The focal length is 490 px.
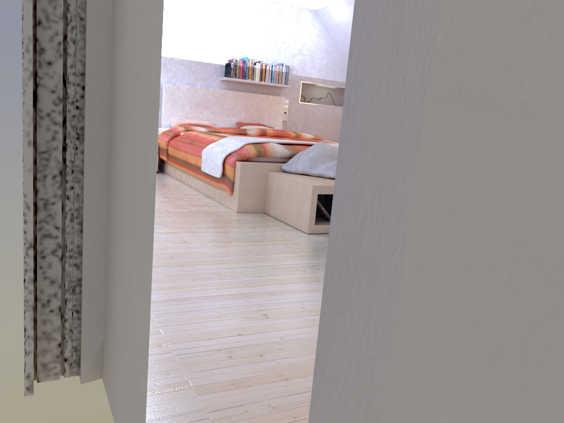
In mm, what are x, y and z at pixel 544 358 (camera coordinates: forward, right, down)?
(985, 530, 296)

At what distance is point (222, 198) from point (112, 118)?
2.65 metres

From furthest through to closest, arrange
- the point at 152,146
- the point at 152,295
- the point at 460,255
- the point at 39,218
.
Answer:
the point at 152,295 > the point at 39,218 > the point at 460,255 > the point at 152,146

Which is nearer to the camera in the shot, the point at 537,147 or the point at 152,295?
the point at 537,147

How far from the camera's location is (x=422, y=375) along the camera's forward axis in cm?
83

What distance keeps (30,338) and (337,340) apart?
70cm

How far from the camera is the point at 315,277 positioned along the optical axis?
7.15 ft

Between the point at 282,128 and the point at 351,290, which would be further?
the point at 282,128

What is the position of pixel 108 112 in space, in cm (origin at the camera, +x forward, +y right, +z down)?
(111, -39, -22)

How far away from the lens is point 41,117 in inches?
42.1

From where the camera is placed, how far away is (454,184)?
77cm

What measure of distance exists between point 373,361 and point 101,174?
73 centimetres

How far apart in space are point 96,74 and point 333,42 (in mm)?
6325

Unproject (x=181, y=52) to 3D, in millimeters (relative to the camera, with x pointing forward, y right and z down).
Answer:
(6018, -1239, -1958)

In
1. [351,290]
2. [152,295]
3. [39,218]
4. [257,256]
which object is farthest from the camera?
[257,256]

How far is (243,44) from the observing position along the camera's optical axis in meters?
6.35

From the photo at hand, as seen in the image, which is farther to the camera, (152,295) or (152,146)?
(152,295)

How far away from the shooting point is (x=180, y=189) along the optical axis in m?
4.28

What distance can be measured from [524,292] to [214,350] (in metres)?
0.86

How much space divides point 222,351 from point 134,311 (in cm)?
61

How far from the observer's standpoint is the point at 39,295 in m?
1.14

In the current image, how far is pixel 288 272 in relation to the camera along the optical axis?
7.24 feet

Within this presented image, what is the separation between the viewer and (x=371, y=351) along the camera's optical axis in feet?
2.72
